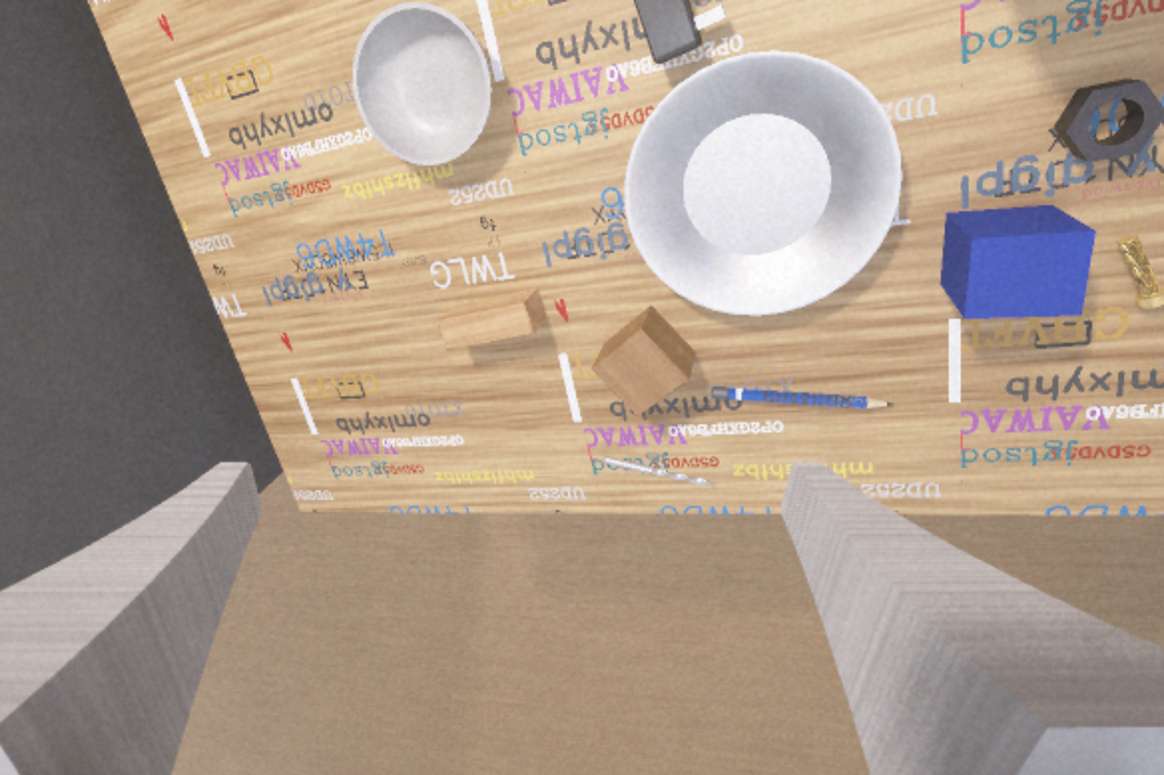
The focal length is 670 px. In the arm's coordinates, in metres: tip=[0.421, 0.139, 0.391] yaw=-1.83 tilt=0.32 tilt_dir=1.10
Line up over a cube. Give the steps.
Cube: at (644, 361)
Where the gripper would land: (689, 173)
Offset right in the picture ≈ -0.011 m
Offset up in the picture ≈ -0.104 m
Picture right, in the arm's axes = (cos(yaw), sin(yaw)) = (cos(-1.83), sin(-1.83)) = (-0.256, -0.967)
Picture up, in the arm's axes = (-sin(yaw), cos(yaw)) = (0.967, -0.256)
Move = offset right × picture right + offset up × picture up = -0.011 × (-0.256, -0.967) + (-0.104) × (0.967, -0.256) = (-0.098, 0.037) m
Goal = tip + move = (0.421, 0.139) + (-0.098, 0.037) = (0.323, 0.176) m
Length of the move = √((-0.098)² + 0.037²) = 0.105 m
Lined up already (within 0.02 m)? 0.105 ≥ 0.02, so no
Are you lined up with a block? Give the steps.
Block: at (493, 319)
Where the gripper would land: (689, 173)
Offset right in the picture ≈ -0.110 m
Offset up in the picture ≈ -0.094 m
Picture right, in the arm's axes = (cos(yaw), sin(yaw)) = (cos(-1.83), sin(-1.83)) = (-0.256, -0.967)
Picture up, in the arm's axes = (-sin(yaw), cos(yaw)) = (0.967, -0.256)
Move = offset right × picture right + offset up × picture up = -0.110 × (-0.256, -0.967) + (-0.094) × (0.967, -0.256) = (-0.063, 0.130) m
Goal = tip + move = (0.421, 0.139) + (-0.063, 0.130) = (0.358, 0.269) m
Length of the move = √((-0.063)² + 0.130²) = 0.144 m
Lined up (within 0.02 m)? 0.144 ≥ 0.02, so no
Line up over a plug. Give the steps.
Plug: at (670, 8)
Where the gripper would land: (689, 173)
Offset right in the picture ≈ -0.016 m
Offset up in the picture ≈ 0.083 m
Picture right, in the arm's axes = (cos(yaw), sin(yaw)) = (cos(-1.83), sin(-1.83)) = (-0.256, -0.967)
Picture up, in the arm's axes = (-sin(yaw), cos(yaw)) = (0.967, -0.256)
Move = offset right × picture right + offset up × picture up = -0.016 × (-0.256, -0.967) + 0.083 × (0.967, -0.256) = (0.084, -0.006) m
Goal = tip + move = (0.421, 0.139) + (0.084, -0.006) = (0.505, 0.133) m
Length of the move = √(0.084² + (-0.006)²) = 0.084 m
Lined up already (within 0.02 m)? 0.084 ≥ 0.02, so no
